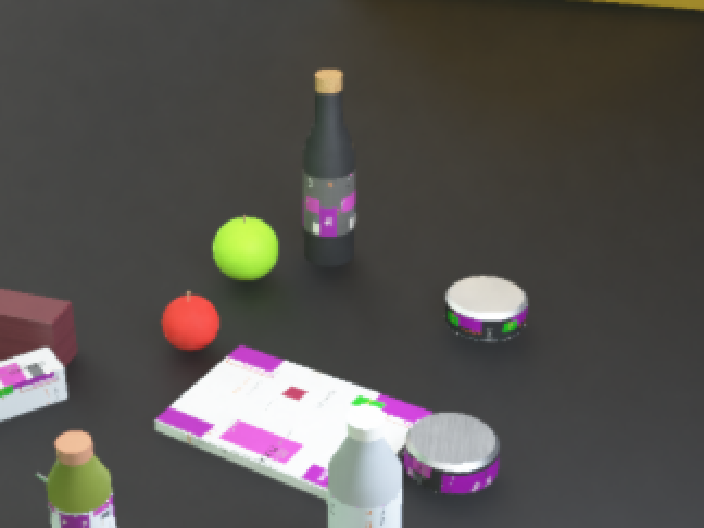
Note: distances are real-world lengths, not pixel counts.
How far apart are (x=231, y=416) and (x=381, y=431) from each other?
0.293 m

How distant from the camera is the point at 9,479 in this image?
124.7cm

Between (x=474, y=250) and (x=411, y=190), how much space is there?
0.556ft

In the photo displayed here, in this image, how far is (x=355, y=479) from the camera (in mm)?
1068

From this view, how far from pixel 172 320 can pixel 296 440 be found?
0.691ft

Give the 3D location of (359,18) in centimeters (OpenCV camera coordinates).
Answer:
(1.2, -41.7, 230.0)

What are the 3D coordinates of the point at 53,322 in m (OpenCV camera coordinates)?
(-0.308, 0.061, 1.361)

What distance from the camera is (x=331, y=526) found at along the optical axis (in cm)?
110.8

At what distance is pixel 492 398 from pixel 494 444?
0.404 feet

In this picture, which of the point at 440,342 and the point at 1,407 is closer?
the point at 1,407

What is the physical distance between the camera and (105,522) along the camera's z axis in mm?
1111

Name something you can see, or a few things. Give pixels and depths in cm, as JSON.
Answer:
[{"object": "bottle", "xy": [363, 509], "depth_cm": 107.7}, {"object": "can", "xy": [450, 453], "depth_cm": 124.3}]

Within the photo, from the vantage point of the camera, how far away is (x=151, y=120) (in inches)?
76.76

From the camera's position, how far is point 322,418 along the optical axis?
1.320 m

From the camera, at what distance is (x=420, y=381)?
4.586 ft

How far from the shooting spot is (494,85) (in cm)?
204.7
